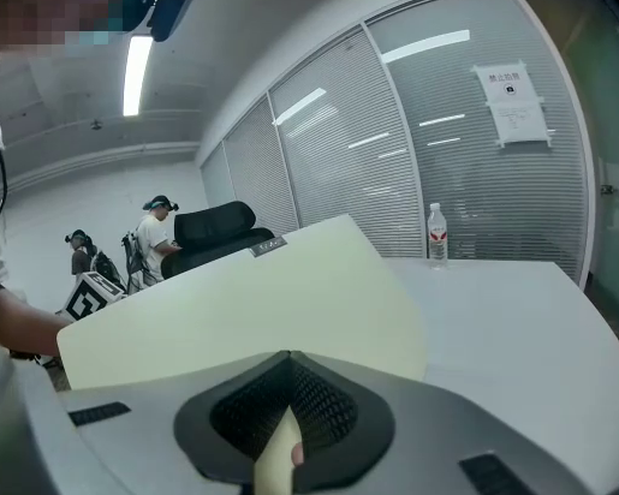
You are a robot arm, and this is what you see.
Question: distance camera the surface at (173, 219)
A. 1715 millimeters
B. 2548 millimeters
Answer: B. 2548 millimeters

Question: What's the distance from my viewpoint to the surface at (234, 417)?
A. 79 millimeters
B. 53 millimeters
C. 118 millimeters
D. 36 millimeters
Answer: B. 53 millimeters

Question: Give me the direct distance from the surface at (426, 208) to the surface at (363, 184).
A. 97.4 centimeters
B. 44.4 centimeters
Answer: B. 44.4 centimeters

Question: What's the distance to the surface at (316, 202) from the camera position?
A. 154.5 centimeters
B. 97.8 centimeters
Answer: A. 154.5 centimeters

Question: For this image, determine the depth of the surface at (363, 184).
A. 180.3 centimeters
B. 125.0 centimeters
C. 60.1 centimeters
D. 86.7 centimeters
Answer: B. 125.0 centimeters

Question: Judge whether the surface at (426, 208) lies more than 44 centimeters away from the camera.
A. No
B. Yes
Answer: B. Yes

